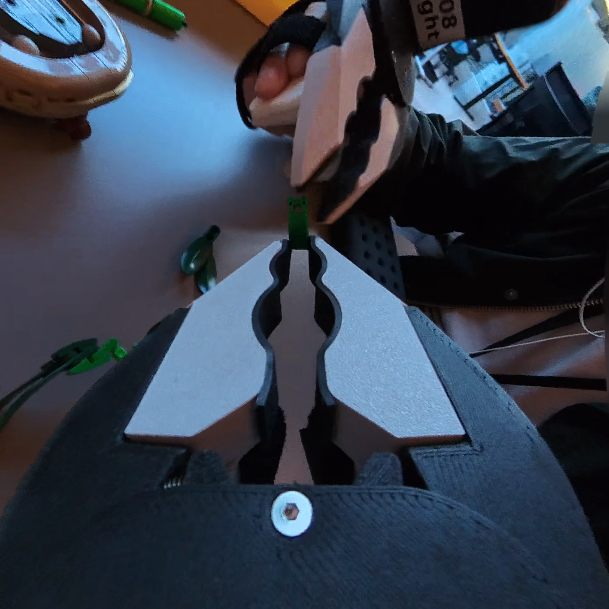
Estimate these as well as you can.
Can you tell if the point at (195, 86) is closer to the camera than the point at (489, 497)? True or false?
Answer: False.
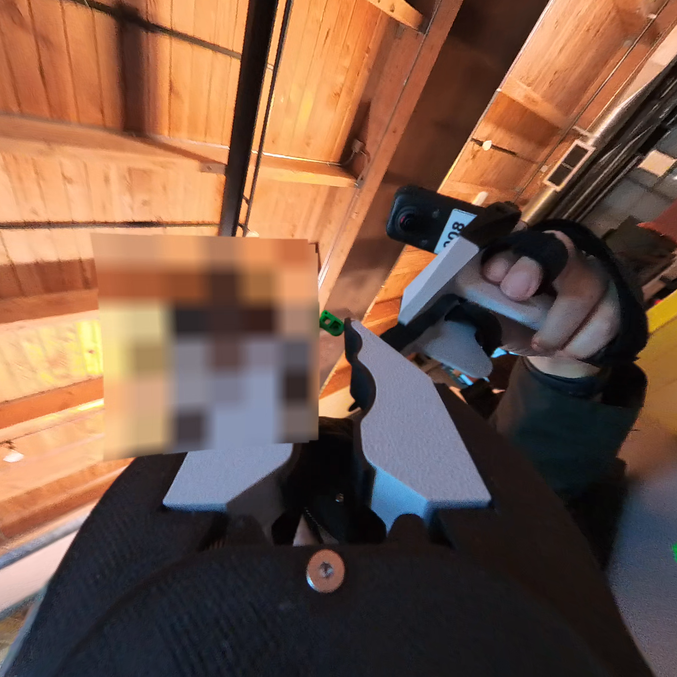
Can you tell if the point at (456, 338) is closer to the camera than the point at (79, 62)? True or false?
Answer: True.
